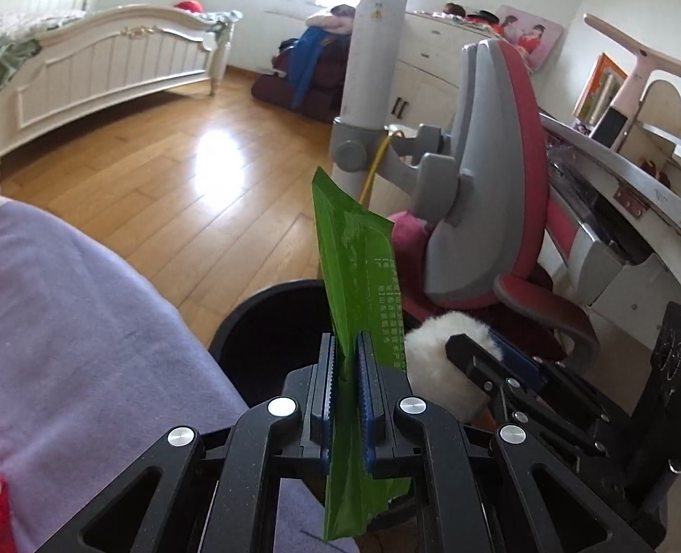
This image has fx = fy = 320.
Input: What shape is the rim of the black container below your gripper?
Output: The rim of the black container looks round.
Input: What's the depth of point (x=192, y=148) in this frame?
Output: 137.5 cm
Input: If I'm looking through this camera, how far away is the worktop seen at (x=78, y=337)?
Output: 12.0 cm
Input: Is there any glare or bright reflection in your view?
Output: Yes, there is a bright white reflection on the wooden floor.
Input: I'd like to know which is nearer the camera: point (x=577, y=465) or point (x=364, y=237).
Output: point (x=577, y=465)
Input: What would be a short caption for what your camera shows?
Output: Robot gripper holding a green packet in a bedroom
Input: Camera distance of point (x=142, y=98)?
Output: 164.6 cm
